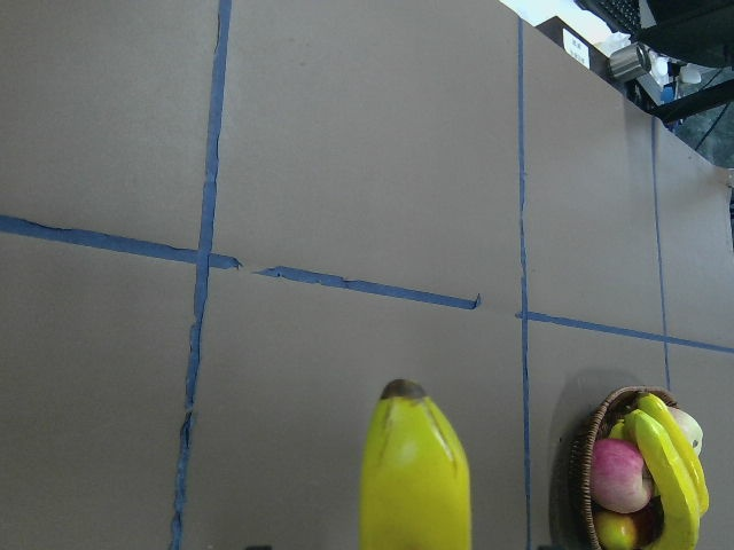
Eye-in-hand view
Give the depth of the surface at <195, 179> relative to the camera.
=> 385 millimeters
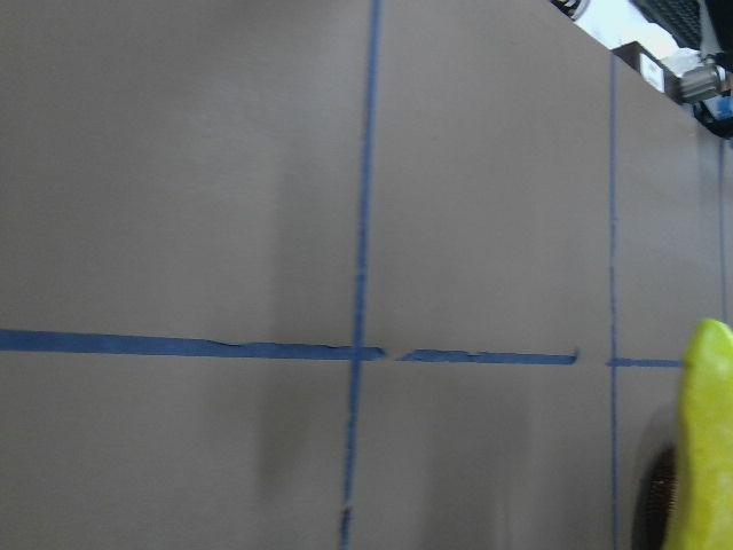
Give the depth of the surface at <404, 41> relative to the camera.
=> 445 millimeters
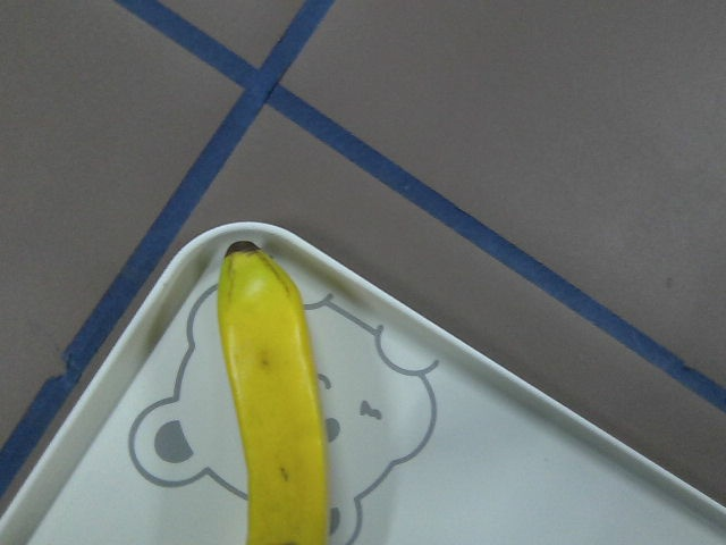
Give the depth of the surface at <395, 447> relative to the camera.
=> 223 millimeters
